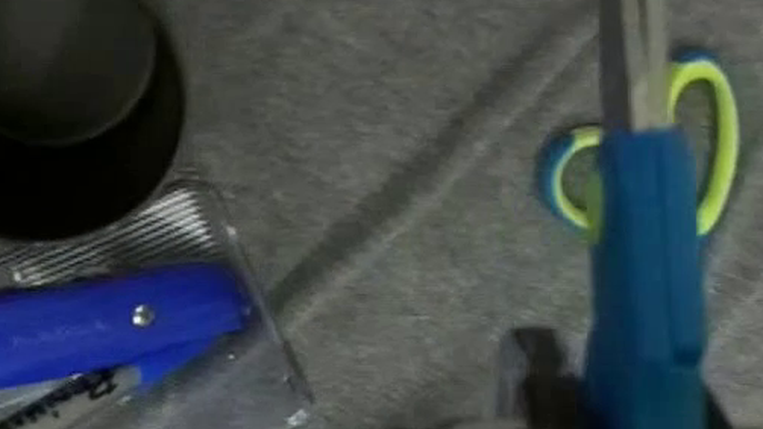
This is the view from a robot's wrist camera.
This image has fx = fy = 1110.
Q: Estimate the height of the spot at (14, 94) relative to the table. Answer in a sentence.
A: Its height is 2.8 centimeters.
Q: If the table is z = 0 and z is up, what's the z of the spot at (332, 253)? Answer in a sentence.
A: It's 0.0 centimeters up.
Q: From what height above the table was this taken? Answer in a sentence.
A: The camera is at 40.8 centimeters.
